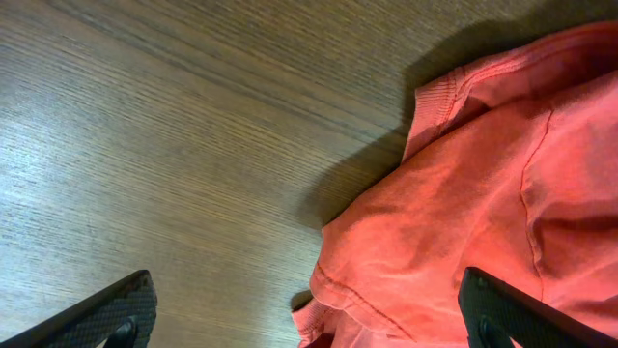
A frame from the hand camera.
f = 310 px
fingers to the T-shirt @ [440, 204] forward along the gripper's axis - 79 millimeters
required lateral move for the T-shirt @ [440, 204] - right
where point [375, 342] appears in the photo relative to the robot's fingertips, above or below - below
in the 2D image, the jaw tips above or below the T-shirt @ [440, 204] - below
